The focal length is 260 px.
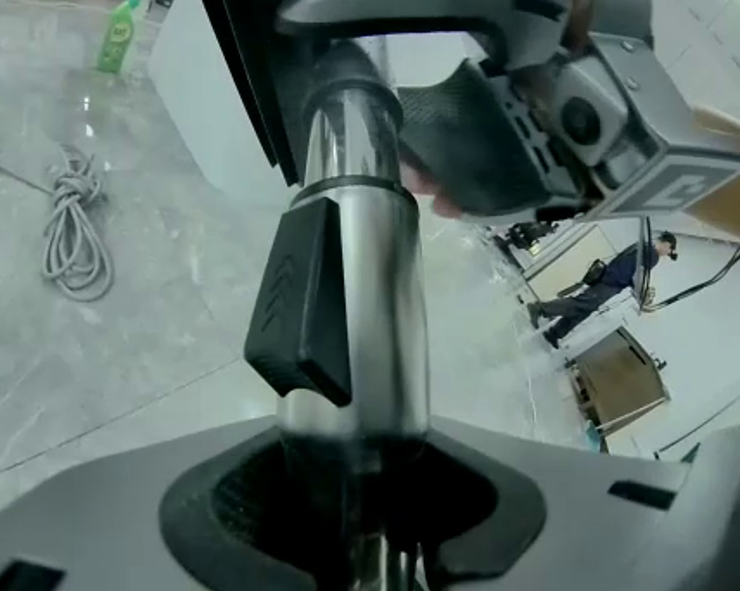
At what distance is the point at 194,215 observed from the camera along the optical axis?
399 millimetres

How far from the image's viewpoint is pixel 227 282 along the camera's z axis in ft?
1.241

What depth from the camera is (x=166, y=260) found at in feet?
1.052

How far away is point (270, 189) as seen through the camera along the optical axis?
0.532m

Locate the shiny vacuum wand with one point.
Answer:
[362,261]

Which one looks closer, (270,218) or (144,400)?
(144,400)

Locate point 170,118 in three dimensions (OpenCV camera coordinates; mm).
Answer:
(-514, -464, 487)

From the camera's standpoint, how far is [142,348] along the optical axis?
24.2 cm

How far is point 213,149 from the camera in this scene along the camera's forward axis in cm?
44.1

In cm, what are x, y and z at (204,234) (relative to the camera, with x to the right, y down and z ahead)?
(-28.5, -10.6, 39.6)

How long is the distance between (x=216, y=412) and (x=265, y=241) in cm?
33.9

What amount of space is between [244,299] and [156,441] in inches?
9.29

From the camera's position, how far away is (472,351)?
88.8cm

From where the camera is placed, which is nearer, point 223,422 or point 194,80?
point 223,422

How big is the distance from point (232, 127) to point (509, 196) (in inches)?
20.33

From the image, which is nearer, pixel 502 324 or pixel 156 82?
pixel 156 82

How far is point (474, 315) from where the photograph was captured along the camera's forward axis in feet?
3.730

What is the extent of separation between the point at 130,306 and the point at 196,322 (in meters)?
0.088
